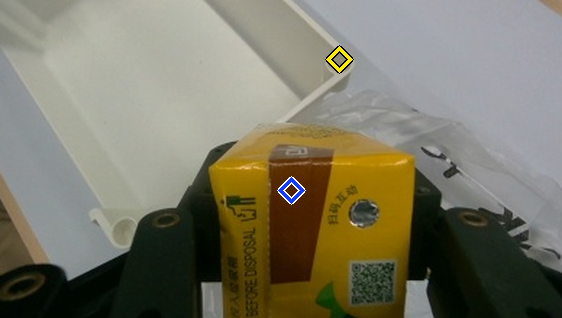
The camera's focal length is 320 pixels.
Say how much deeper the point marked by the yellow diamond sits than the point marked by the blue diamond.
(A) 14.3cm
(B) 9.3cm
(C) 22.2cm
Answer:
A
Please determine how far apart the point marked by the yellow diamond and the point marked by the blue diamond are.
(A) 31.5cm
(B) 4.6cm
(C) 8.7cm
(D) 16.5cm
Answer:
D
